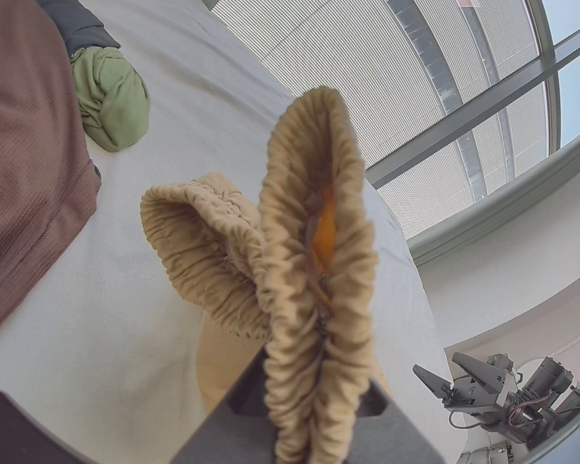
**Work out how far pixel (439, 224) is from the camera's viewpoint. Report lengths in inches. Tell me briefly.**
Pixel (439, 224) has a depth from the camera of 63.6 in.

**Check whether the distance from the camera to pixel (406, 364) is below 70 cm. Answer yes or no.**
yes

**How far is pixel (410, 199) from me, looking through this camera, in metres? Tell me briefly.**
The estimated depth of pixel (410, 199) from the camera is 1.514 m.

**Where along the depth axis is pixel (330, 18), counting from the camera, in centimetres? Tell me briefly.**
From the lens, pixel (330, 18) is about 78.1 cm away.

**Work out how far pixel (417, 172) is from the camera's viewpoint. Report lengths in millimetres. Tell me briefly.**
The distance between the lens and pixel (417, 172) is 1342 mm.

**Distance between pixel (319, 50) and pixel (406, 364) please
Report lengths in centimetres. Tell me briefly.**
The Euclidean distance from pixel (319, 50) to pixel (406, 364) measures 131.3 cm.

